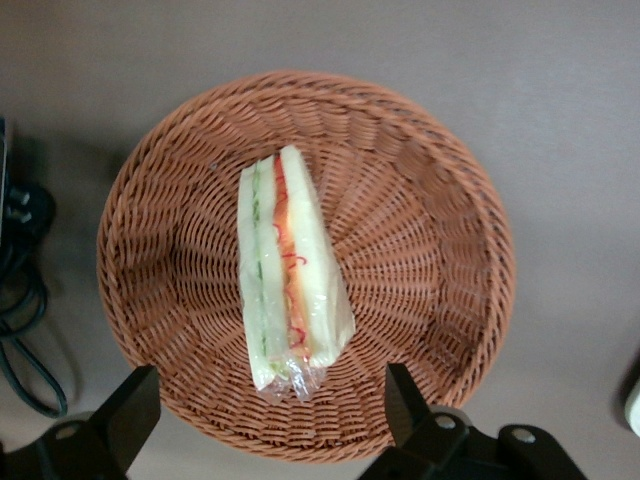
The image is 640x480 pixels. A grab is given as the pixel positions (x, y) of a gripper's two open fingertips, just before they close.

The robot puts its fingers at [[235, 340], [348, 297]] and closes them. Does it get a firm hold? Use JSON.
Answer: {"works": true}

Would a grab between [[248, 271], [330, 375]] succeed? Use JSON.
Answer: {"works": false, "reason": "slips"}

